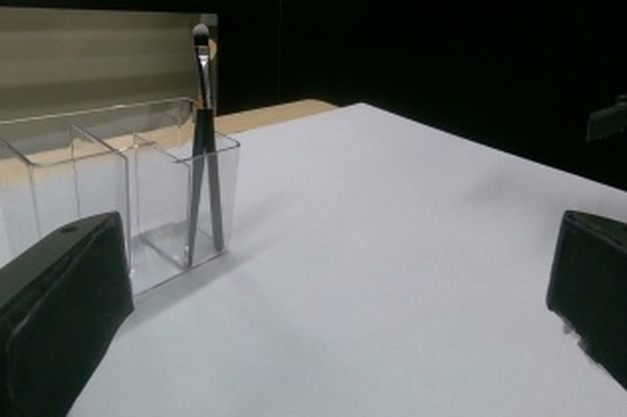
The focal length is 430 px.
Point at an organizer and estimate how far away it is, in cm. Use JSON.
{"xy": [84, 163], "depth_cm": 20.4}
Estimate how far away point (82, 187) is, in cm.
20.8
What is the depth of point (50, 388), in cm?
6.4
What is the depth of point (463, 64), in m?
1.228
